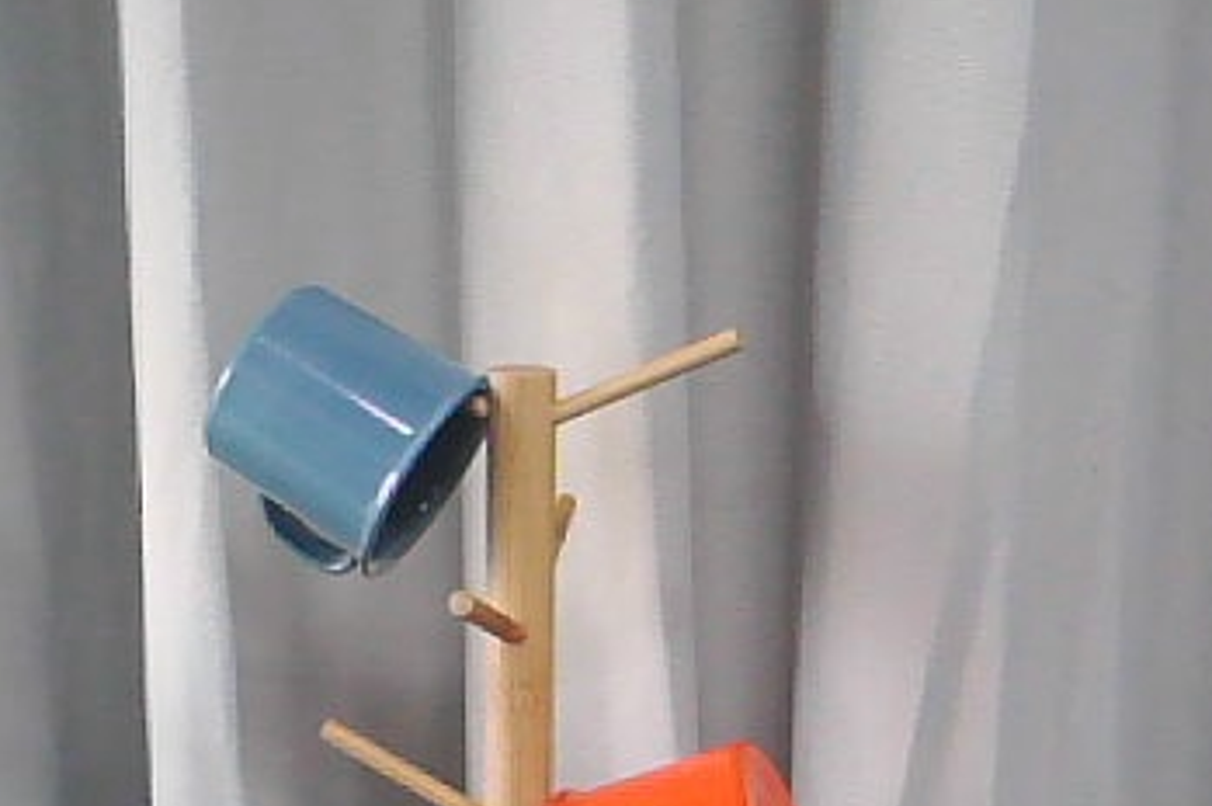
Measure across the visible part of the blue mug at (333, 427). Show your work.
Physical size: about 8.2 cm
Endpoints: (232, 360), (443, 500)
Apparent size = sqrt((443 - 232)^2 + (500 - 360)^2) = 253 px
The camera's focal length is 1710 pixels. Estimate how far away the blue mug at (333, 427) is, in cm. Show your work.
Distance from the camera = focal length * physical size / apparent size = 1710 * 8.2 / 253 = 55.4 cm
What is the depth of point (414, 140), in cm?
66.6
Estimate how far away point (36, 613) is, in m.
0.744
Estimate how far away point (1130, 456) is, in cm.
62.5
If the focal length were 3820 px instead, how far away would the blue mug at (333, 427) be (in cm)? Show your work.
Distance from the camera = focal length * physical size / apparent size = 3820 * 8.2 / 253 = 123.8 cm
